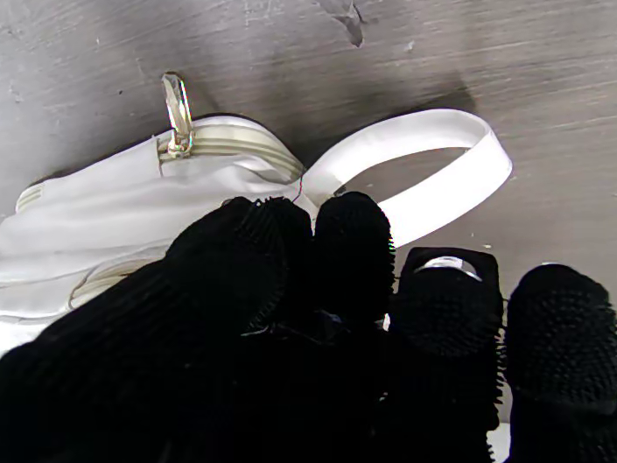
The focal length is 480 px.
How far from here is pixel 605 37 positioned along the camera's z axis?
15.2cm

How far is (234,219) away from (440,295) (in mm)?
47

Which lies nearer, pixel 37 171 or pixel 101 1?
pixel 101 1

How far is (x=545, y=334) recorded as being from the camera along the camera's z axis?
0.095m

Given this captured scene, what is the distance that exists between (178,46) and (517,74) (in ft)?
0.430

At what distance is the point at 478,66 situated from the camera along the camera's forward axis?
0.561 ft

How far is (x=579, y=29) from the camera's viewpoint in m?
0.151

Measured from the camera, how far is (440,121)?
0.615 feet

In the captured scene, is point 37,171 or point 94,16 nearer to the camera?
point 94,16

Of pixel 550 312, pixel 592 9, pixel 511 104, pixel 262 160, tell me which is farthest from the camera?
pixel 262 160

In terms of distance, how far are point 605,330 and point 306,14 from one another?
0.136m

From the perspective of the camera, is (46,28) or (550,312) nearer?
(550,312)

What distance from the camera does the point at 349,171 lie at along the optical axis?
8.58 inches

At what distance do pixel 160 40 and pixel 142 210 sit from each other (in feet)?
0.294

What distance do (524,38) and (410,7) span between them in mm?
39

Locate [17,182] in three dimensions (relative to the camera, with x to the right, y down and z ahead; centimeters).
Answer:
(-19.9, -3.3, 32.5)

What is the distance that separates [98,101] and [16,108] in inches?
2.23

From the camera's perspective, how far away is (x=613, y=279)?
0.855ft

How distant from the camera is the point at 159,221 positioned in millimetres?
242

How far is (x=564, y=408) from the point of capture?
96 mm

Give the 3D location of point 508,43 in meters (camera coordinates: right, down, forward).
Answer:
(0.067, -0.063, 0.161)

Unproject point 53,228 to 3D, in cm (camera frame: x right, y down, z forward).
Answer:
(-14.7, -0.2, 27.4)

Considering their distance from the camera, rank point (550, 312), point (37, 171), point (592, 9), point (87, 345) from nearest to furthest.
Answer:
point (87, 345)
point (550, 312)
point (592, 9)
point (37, 171)
